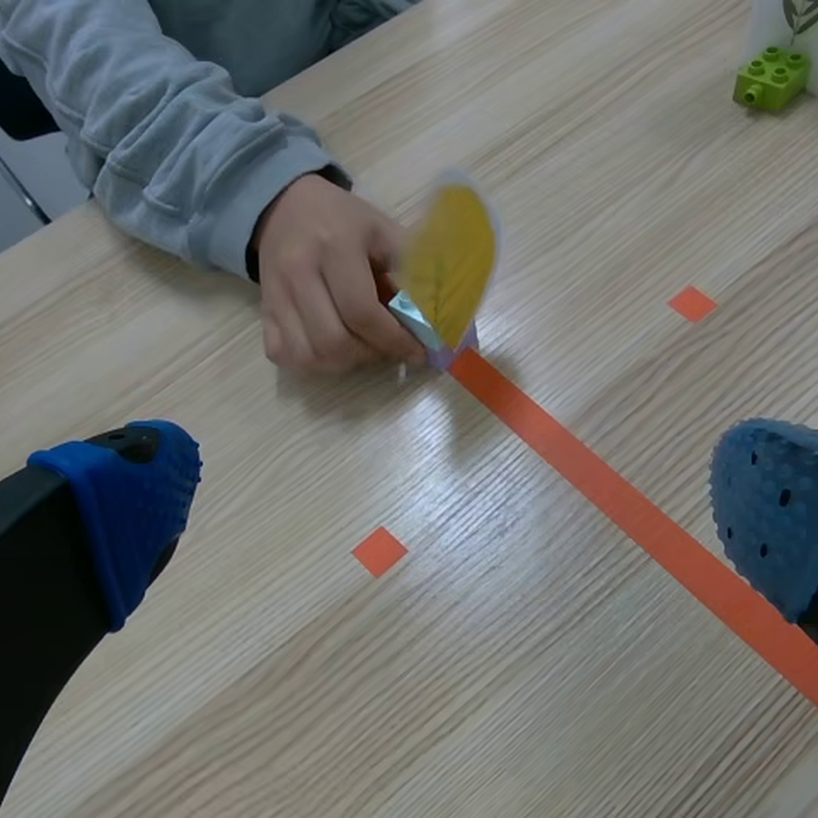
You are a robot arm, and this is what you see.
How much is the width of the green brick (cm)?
About 4.3 centimetres.
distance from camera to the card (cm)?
About 30.0 centimetres.
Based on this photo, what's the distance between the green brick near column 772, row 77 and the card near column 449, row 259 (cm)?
About 25.7 centimetres.
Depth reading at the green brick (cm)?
About 39.4 centimetres.
